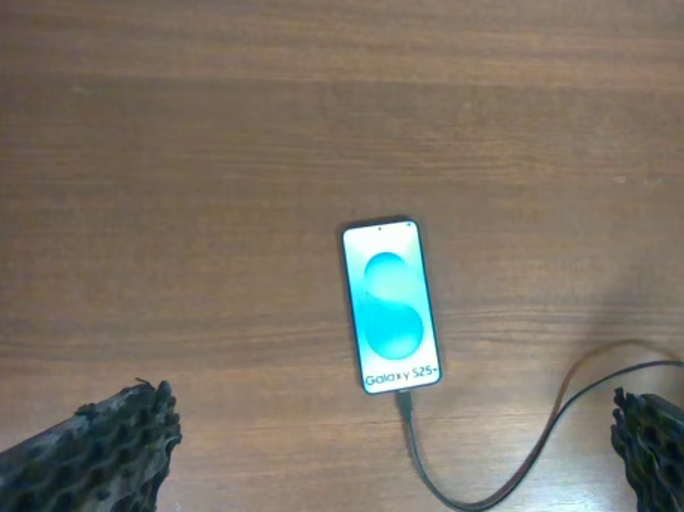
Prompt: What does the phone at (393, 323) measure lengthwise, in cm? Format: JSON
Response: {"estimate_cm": 15.8}

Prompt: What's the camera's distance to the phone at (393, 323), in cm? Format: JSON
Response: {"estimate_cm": 46.1}

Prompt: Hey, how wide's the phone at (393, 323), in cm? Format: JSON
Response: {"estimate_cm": 7.4}

